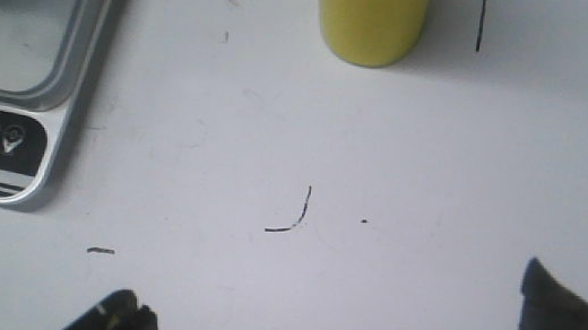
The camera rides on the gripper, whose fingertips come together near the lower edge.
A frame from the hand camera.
[request] How far is the silver scale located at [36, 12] from the end effector fingertips (centimeters)? Just the number.
[reply] 28.1
